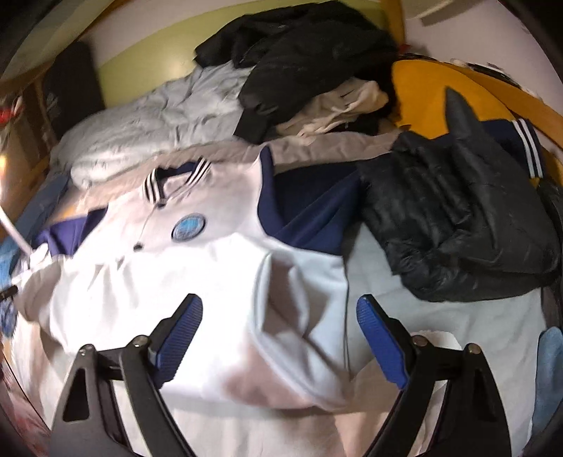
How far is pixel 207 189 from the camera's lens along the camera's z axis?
387mm

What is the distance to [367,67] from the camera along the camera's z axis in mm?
456

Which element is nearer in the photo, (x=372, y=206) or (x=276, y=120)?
(x=372, y=206)

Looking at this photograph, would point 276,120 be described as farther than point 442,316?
Yes

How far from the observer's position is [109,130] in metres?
0.632

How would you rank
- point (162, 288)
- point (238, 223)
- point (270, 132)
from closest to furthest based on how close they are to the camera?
point (162, 288) < point (238, 223) < point (270, 132)

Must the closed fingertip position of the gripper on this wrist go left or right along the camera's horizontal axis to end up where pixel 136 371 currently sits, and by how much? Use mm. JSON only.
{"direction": "left", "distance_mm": 46}

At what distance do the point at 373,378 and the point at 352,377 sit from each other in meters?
0.018

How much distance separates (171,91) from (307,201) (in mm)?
893

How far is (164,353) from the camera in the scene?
0.206 ft

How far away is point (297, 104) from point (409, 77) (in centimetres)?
35.6

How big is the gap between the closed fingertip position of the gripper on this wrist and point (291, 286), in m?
0.051

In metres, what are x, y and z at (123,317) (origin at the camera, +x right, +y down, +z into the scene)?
(-0.192, 0.098, 0.201)

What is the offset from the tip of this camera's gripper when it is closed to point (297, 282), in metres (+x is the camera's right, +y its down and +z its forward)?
(0.014, 0.002, 0.053)

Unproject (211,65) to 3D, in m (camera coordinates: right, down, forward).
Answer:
(-0.270, -0.680, 0.621)

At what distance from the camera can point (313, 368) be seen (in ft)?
0.430

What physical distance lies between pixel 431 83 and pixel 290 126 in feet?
1.322

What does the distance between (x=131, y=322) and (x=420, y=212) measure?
0.326m

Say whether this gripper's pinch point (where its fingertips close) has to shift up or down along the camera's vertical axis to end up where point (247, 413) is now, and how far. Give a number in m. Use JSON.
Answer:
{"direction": "down", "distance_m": 0.100}

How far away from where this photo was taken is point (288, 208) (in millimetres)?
280

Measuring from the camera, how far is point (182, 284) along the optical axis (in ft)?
0.746

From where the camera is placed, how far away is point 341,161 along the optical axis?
0.396 meters

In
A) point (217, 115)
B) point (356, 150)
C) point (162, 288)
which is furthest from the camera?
point (217, 115)

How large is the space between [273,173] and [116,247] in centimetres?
31.3

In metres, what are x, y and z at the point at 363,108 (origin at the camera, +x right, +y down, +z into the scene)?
(0.235, -0.363, 0.493)

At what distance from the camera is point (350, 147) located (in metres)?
0.440

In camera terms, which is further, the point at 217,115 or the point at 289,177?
the point at 217,115
